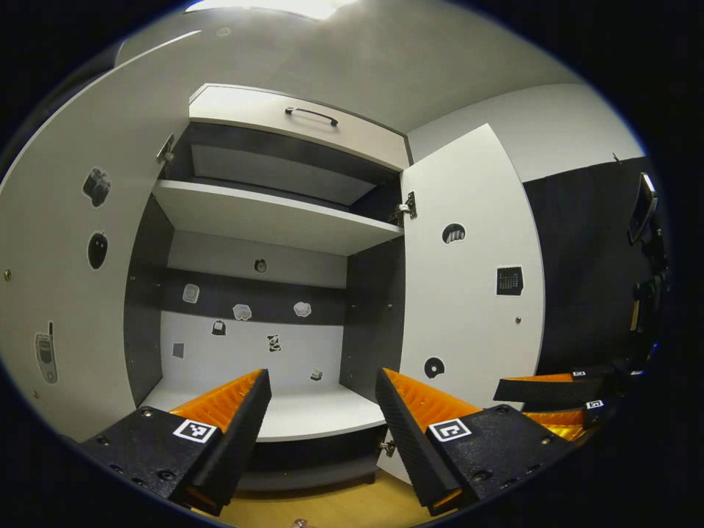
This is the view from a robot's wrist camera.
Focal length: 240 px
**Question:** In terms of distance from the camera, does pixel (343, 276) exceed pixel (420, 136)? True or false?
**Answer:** false

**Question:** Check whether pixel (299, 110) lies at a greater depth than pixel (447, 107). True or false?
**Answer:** false

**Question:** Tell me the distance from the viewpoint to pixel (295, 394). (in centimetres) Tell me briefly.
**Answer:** Maybe 50.4 centimeters.

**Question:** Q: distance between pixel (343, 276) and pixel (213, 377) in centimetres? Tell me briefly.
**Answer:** My estimate is 49.7 centimeters.

